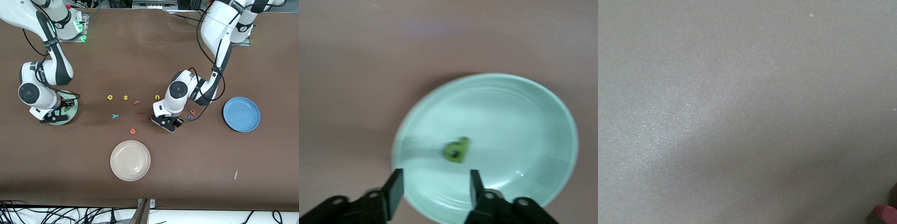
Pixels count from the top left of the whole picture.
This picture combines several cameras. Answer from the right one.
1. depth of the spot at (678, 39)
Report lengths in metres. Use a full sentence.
From the viewpoint of this photo, the spot at (678, 39) is 0.159 m away.
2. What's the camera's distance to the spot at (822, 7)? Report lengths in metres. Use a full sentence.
Relative to the camera, the spot at (822, 7) sits at a depth of 0.164 m.
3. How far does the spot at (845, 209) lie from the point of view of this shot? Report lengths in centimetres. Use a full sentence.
The depth of the spot at (845, 209) is 15.4 cm.
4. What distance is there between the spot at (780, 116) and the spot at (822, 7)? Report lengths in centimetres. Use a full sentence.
As the crow flies, the spot at (780, 116) to the spot at (822, 7) is 5.9 cm.
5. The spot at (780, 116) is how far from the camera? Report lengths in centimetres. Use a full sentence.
The estimated depth of the spot at (780, 116) from the camera is 15.7 cm.
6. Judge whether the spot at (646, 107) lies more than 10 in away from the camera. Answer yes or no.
No
